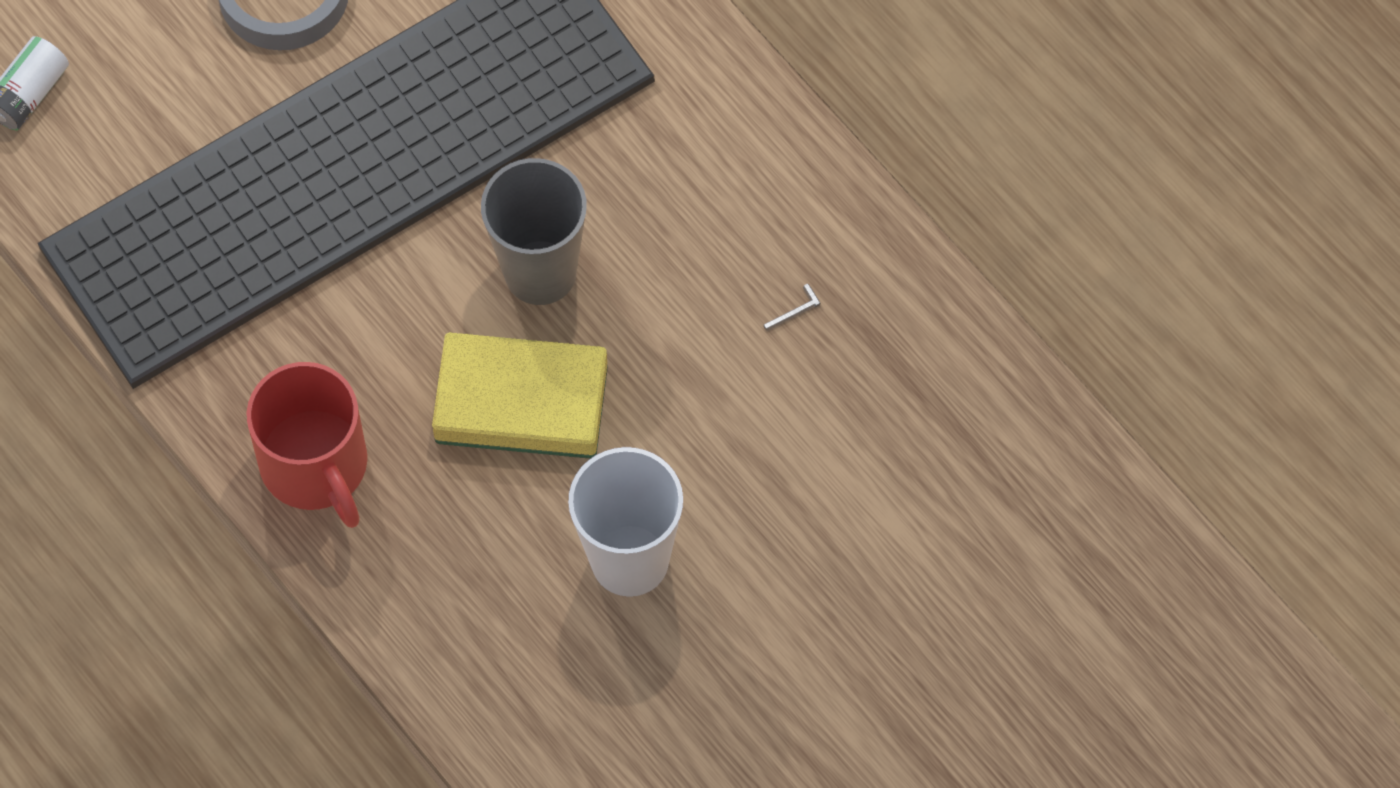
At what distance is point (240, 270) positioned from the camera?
10.737ft

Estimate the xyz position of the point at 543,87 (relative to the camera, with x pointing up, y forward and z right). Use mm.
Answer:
(218, 3327, -111)

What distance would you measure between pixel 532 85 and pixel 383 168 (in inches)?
4.85

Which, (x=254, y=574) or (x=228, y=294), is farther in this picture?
(x=254, y=574)

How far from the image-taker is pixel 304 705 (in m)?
4.145

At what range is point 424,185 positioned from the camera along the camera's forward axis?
3297 millimetres

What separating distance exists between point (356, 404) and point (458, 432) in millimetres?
86

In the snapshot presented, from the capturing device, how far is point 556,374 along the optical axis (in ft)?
10.579

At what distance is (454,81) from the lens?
3.333m

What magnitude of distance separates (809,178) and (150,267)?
46.9 centimetres

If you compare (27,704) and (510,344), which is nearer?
(510,344)

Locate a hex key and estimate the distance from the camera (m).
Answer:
(797,310), 3.268 m

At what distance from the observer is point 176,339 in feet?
10.671

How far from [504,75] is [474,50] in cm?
3.0

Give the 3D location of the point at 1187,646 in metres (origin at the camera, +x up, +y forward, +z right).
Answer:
(-0.171, 3.170, 0.331)

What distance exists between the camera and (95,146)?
10.931ft

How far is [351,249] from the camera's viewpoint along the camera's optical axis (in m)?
3.281
